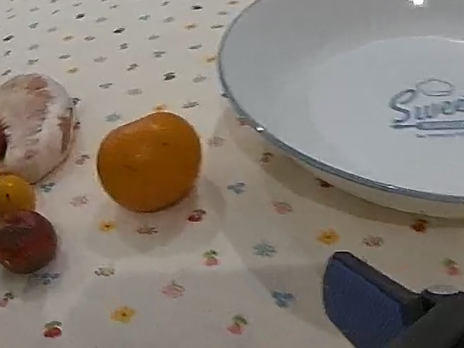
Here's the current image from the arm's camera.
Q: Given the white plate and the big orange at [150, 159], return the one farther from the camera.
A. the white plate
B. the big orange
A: A. the white plate
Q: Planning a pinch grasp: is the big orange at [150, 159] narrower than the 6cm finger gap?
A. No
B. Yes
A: B. Yes
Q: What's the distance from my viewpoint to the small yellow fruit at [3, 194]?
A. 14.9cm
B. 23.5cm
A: B. 23.5cm
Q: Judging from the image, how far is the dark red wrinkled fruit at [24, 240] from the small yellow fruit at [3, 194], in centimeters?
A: 2.7cm.
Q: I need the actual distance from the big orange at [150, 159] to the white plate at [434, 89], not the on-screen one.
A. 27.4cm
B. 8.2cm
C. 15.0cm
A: C. 15.0cm
